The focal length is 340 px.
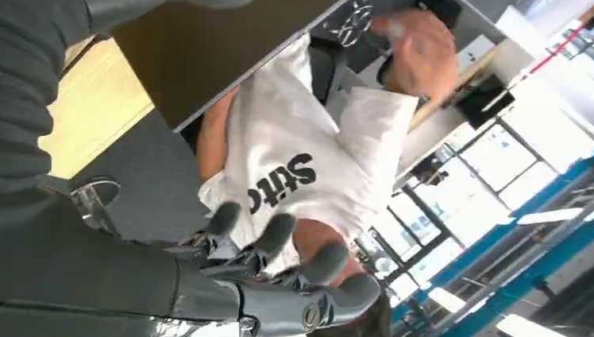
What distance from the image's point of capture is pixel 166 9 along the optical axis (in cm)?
33.7

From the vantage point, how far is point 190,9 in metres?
0.327

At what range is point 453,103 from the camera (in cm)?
291.7

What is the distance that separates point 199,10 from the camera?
0.323 m

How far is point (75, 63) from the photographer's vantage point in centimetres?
44.8
